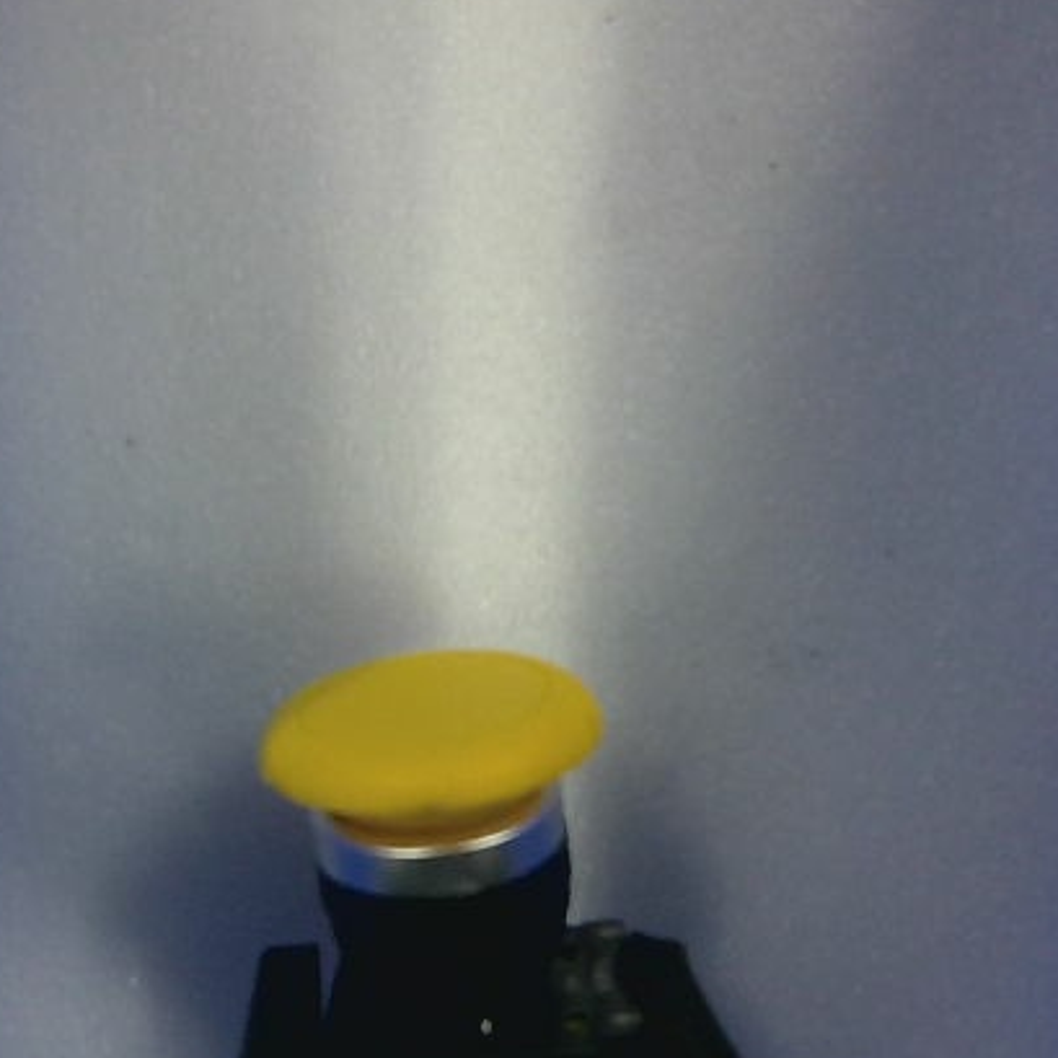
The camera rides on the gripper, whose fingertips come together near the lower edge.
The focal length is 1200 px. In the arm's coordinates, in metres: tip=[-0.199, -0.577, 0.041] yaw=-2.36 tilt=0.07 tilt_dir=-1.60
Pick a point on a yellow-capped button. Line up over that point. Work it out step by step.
Yellow-capped button: pixel (417, 741)
Where the gripper would land: (468, 1017)
Error right in the image ~ -0.007 m
Error up in the image ~ 0.040 m
Image right, in the arm's axes = (cos(yaw), sin(yaw)) = (cos(-2.36), sin(-2.36)) = (-0.710, -0.704)
Image up, in the arm's axes = (-sin(yaw), cos(yaw)) = (0.704, -0.710)
Move = error right * image right + error up * image up = -0.007 * (-0.710, -0.704) + 0.040 * (0.704, -0.710) = (0.033, -0.023) m
Target = tip + move = (-0.199, -0.577) + (0.033, -0.023) = (-0.166, -0.600) m
Length of the move = sqrt(0.033**2 + (-0.023)**2) = 0.040 m
Lined up before the move (within 0.02 m)? 0.040 >= 0.02, so no
